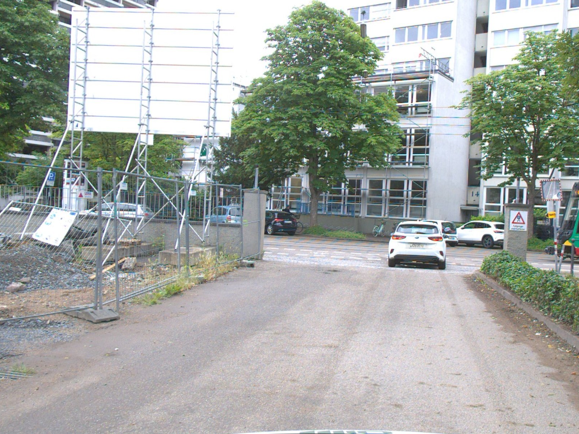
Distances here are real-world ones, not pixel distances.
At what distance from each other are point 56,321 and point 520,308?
708 cm

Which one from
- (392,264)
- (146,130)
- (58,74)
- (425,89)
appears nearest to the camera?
(146,130)

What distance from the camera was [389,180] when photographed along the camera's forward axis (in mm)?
44992

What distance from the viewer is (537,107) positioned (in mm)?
32014

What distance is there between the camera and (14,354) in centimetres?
615

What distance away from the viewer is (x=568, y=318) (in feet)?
25.5

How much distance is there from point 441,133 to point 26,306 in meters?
39.4

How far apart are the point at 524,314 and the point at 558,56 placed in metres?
3.94

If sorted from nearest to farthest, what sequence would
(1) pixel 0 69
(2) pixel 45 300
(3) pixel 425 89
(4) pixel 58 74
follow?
(2) pixel 45 300 < (1) pixel 0 69 < (4) pixel 58 74 < (3) pixel 425 89

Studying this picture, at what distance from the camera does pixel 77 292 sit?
989cm

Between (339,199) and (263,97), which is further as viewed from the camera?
(339,199)

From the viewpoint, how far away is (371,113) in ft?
119

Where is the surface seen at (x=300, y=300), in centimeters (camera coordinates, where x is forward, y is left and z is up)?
(1008, -19, -137)

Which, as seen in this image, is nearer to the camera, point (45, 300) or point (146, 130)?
point (45, 300)

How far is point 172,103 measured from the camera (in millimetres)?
17268

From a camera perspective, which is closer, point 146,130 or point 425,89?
point 146,130

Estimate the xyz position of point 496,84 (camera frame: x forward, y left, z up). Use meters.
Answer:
(33.42, -12.00, 7.36)

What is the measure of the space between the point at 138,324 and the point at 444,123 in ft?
132

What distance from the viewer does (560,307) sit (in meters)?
8.15

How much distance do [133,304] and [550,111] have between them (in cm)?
2989

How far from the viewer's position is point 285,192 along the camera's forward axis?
5065cm

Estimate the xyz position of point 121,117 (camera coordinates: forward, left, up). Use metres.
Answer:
(17.51, 4.96, 2.80)

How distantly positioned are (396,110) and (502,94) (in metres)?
11.6
